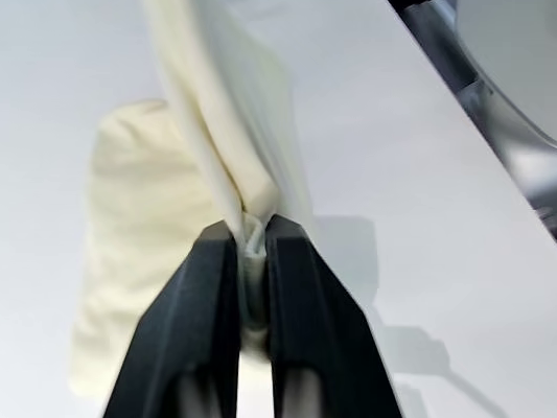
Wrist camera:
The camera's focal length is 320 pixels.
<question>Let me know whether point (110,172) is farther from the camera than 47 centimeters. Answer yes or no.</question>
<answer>No.</answer>
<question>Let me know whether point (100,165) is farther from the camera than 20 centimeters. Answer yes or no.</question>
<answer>Yes.</answer>
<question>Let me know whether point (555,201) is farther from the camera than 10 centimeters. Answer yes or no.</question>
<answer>Yes.</answer>
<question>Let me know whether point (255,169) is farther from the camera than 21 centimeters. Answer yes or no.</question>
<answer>No.</answer>
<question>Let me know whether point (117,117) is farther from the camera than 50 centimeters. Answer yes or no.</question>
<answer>No.</answer>
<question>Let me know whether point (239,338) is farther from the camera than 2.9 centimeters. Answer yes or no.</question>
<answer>Yes.</answer>
